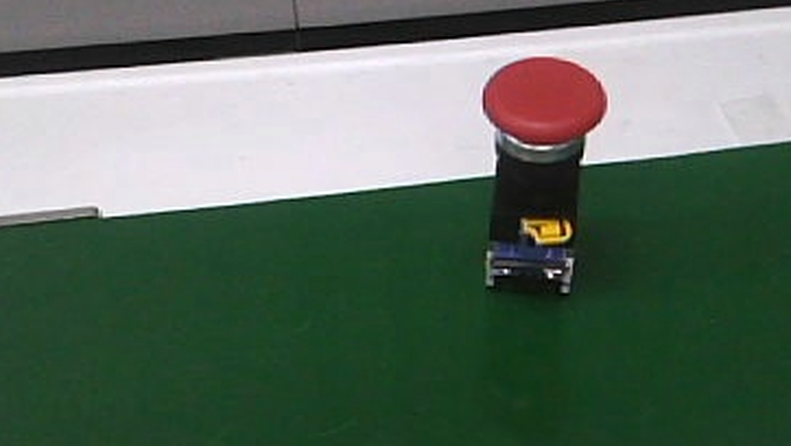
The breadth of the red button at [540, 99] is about 4 cm.
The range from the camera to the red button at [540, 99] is 33 cm.
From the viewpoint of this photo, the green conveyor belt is 35 cm away.
